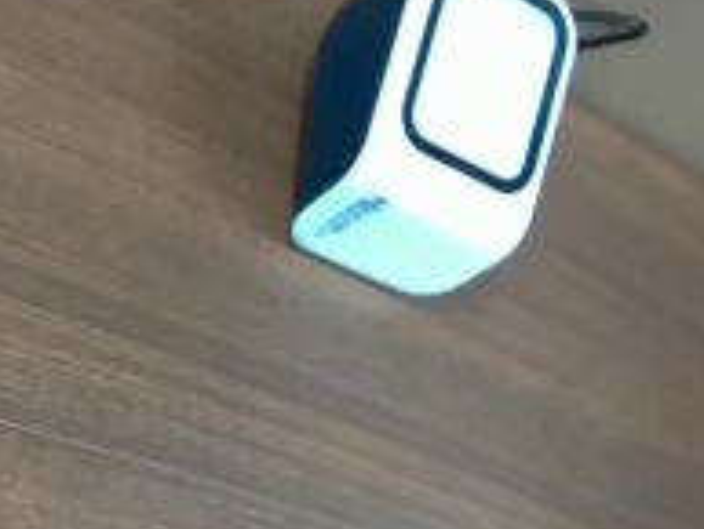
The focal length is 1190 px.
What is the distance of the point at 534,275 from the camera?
1.991ft

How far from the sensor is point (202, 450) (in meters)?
0.44

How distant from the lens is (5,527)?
1.235 feet

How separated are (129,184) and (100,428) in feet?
0.33

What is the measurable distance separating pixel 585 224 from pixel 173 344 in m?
0.28

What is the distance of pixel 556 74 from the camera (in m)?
0.52

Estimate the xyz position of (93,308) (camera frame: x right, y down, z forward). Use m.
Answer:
(-0.096, 0.016, 0.428)

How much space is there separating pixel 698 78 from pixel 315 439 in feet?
1.02

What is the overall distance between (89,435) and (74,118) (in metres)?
0.12

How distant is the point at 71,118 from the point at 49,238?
0.174 ft

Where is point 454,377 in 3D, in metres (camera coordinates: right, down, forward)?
(0.042, 0.050, 0.545)

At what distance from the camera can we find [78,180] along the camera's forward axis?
0.44m

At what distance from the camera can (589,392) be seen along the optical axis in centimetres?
60.5

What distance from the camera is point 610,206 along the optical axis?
66.7cm

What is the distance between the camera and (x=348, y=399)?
498mm

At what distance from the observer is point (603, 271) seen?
644mm

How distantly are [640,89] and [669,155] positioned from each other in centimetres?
5.9

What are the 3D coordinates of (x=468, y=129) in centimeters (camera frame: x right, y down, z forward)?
(4.2, -5.3, 49.1)
